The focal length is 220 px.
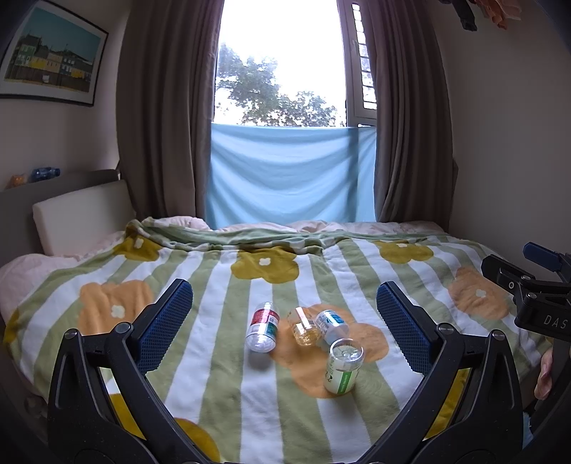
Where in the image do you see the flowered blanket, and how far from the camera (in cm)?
(213,357), 39.1 cm

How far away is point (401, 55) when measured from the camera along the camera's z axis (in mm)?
948

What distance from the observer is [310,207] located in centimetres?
138.6

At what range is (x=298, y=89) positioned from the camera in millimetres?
1234

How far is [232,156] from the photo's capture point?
4.156 feet

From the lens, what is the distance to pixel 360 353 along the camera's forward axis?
29.9cm

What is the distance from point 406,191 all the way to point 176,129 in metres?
1.380

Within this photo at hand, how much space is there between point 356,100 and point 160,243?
4.574 ft

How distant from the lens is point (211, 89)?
1019 mm

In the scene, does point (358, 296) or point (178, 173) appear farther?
point (178, 173)

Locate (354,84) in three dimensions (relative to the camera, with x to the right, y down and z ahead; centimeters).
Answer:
(44.9, -89.2, 121.2)

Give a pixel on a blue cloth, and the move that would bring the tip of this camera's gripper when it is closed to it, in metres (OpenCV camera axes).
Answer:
(289, 175), offset (0.018, -0.299, 1.195)

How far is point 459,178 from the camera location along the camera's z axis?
1.084 m

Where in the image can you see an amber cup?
[303, 327]

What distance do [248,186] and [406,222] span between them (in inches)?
39.65

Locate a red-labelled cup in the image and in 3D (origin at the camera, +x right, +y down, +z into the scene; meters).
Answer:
[263,327], at (-0.049, 0.230, 0.426)

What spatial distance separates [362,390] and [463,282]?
1.822 ft

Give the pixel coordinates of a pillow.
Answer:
(82, 213)

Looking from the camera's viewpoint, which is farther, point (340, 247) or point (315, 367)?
point (340, 247)

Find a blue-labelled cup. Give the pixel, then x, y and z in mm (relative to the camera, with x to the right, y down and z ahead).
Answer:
[331, 323], at (99, 228, 436)

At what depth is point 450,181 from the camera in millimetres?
1144

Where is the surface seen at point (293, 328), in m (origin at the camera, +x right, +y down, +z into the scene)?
(0.017, 0.249, 0.453)

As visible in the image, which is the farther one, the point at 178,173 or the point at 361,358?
the point at 178,173
